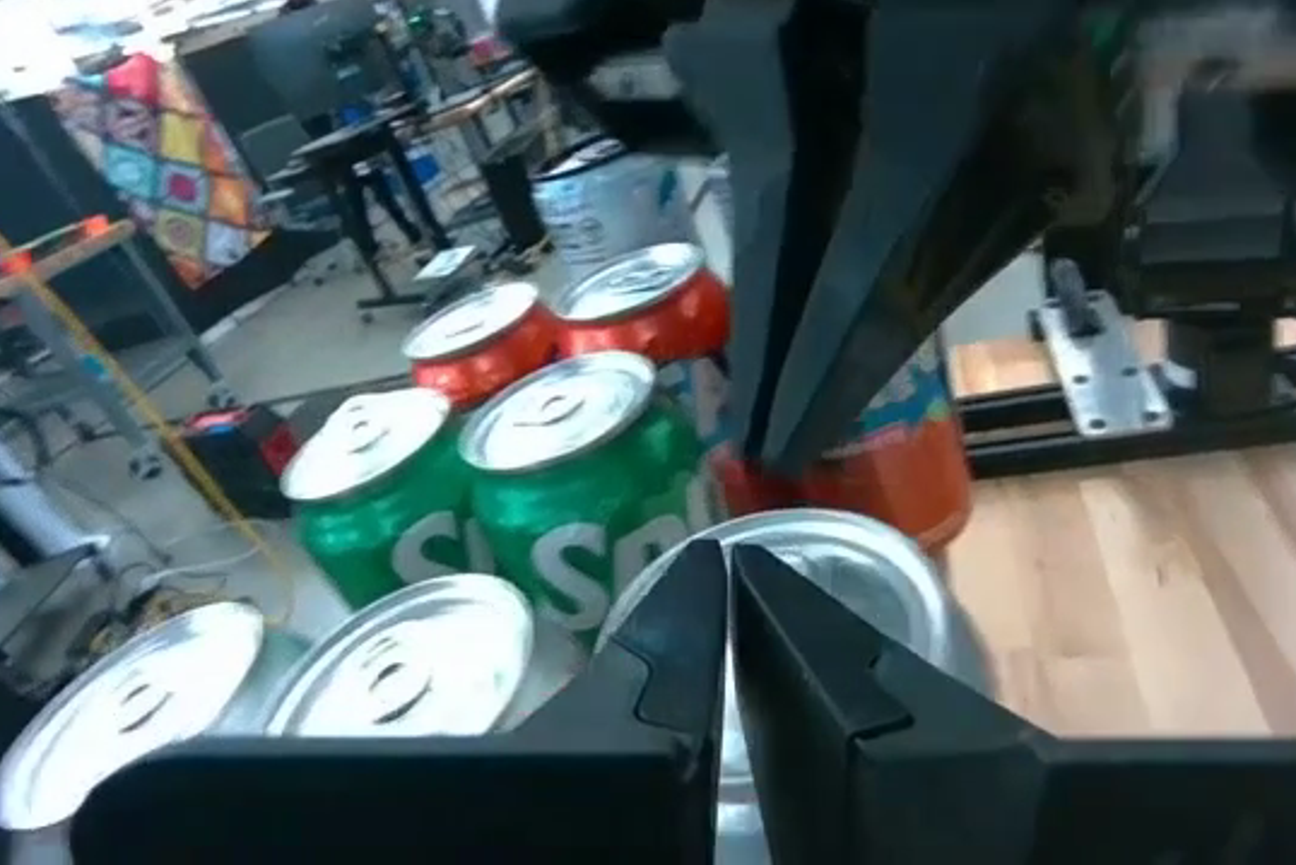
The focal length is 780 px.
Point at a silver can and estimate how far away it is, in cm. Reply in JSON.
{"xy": [442, 663], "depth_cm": 13.8}
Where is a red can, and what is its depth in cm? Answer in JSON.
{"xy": [485, 343], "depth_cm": 27.6}
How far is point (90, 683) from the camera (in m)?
0.170
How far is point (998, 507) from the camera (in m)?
0.496
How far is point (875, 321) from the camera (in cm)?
13.4
